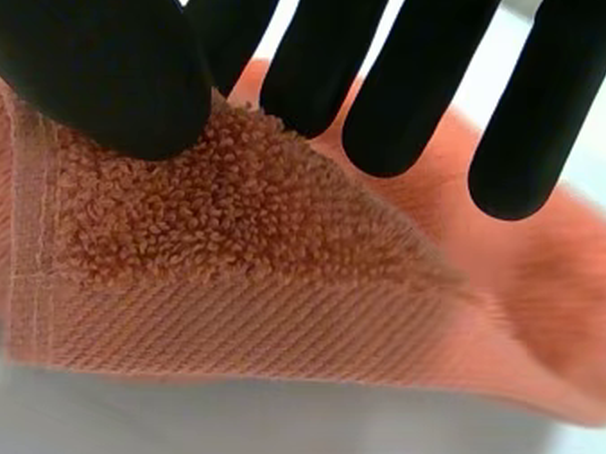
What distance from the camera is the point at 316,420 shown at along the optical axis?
20.8 cm

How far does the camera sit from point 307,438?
0.665 feet

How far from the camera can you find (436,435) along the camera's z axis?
8.80 inches

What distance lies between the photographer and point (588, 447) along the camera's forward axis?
0.814ft

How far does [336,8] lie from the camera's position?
0.435 ft

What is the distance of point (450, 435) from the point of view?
0.742 ft

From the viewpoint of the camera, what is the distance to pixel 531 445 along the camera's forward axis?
0.238 meters

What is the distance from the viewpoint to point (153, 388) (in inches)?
7.63
